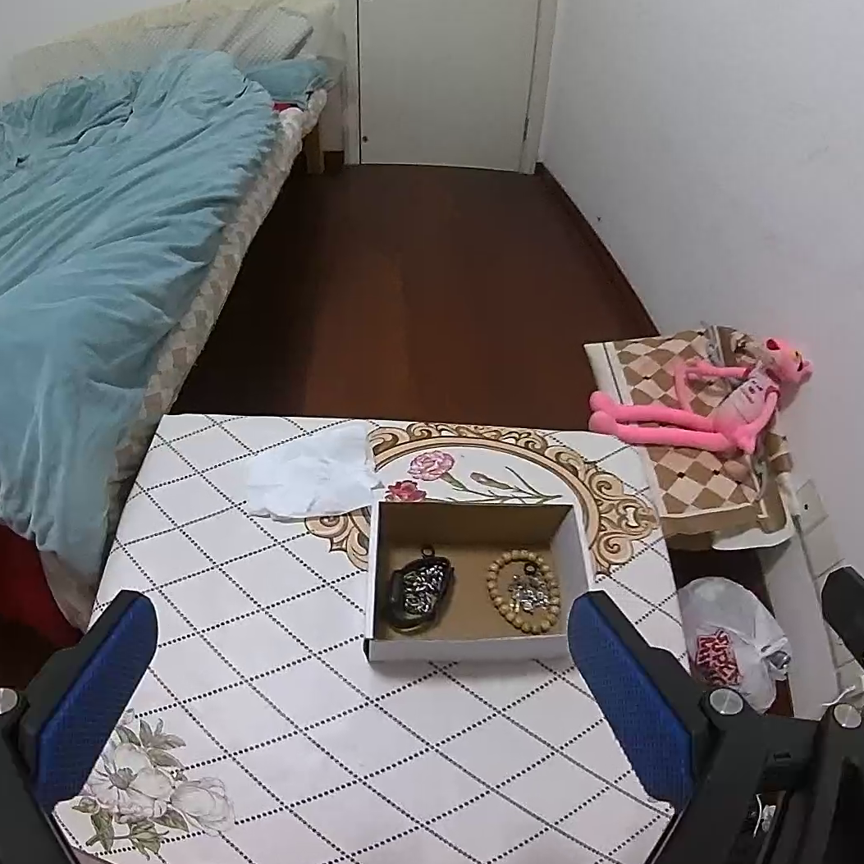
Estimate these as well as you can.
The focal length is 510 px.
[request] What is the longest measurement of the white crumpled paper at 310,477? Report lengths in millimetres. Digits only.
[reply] 131
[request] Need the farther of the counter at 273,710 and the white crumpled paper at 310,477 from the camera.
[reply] white crumpled paper
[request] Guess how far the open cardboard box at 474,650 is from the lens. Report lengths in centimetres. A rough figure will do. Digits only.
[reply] 36
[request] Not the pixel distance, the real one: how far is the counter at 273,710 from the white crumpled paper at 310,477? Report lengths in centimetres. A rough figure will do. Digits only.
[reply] 23
